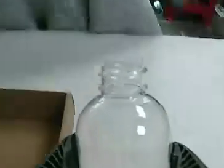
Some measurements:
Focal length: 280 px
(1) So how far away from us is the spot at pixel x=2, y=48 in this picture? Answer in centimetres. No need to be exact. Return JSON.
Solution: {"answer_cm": 43}
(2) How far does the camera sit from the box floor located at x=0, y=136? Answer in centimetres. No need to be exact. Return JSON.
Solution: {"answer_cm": 33}
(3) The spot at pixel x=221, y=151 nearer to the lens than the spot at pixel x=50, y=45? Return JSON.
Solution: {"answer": true}
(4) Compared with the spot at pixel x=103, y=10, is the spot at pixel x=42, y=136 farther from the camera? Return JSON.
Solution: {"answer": false}
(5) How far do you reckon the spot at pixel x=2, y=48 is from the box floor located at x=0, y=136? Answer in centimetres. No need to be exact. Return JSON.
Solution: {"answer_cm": 15}
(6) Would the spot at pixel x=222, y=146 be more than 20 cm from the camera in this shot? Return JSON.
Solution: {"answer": true}
